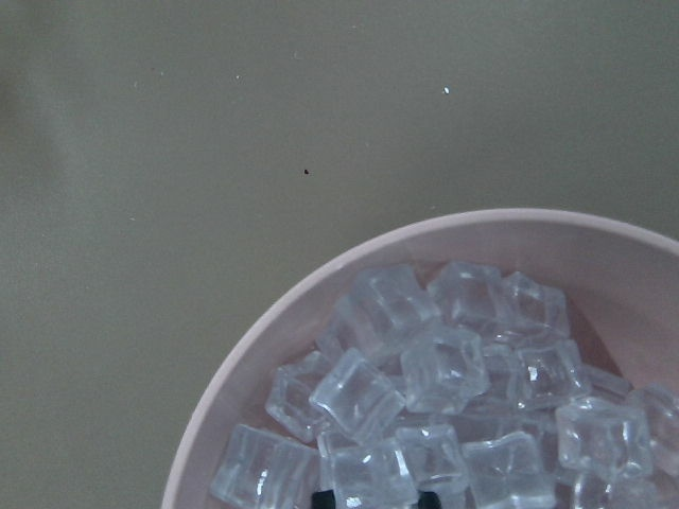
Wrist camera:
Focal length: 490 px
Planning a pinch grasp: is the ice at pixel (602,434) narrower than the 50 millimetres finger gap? Yes.
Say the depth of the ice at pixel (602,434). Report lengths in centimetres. Roughly 16.8 centimetres from the viewpoint.
